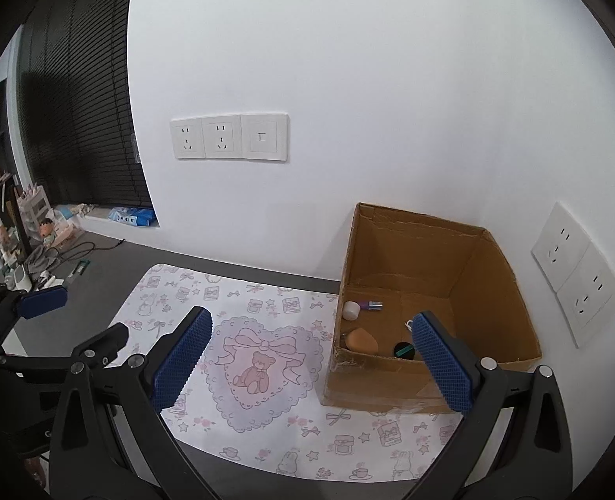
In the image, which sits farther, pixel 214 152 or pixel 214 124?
pixel 214 152

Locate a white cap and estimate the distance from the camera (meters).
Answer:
(351, 310), 0.461 meters

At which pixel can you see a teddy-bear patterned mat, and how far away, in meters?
(271, 409), 0.342 meters

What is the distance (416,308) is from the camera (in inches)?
19.29

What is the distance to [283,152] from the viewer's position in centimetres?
39.8

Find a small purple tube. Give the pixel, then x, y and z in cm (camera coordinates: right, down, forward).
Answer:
[371, 305], at (13.2, 11.7, 48.5)

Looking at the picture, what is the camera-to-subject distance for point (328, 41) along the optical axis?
264 millimetres

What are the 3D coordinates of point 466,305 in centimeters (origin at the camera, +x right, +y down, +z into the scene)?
(32.9, 11.8, 41.4)

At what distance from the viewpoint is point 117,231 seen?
649mm

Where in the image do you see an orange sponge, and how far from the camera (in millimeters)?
(363, 341), 404 millimeters

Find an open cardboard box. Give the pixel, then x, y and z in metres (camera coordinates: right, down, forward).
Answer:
[502,268], at (0.327, 0.034, 0.308)

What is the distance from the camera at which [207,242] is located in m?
0.586

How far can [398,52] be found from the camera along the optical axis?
253 millimetres

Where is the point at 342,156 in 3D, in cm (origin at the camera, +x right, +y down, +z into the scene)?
(5.9, -15.9, 38.7)

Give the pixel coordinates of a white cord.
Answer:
(409,325)

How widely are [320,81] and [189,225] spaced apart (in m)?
0.450

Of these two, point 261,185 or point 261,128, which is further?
point 261,185

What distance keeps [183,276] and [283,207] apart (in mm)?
329

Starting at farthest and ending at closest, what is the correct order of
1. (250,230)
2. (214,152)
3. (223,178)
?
(250,230) → (223,178) → (214,152)

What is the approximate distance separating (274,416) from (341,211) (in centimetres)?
39.3

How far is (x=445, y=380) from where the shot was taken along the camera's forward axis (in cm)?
7.1

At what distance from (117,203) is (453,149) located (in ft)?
3.088

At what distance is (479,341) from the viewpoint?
33.2cm
